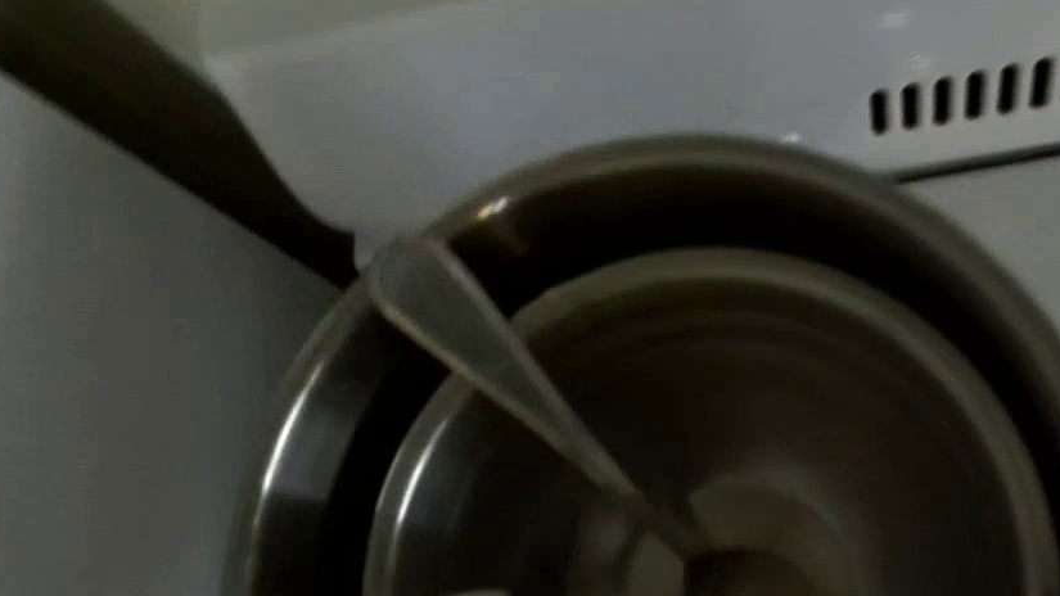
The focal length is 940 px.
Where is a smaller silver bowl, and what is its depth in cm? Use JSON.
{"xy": [776, 397], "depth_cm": 27.3}
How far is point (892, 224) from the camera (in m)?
0.217
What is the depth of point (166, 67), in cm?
42.5
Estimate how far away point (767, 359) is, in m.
0.264
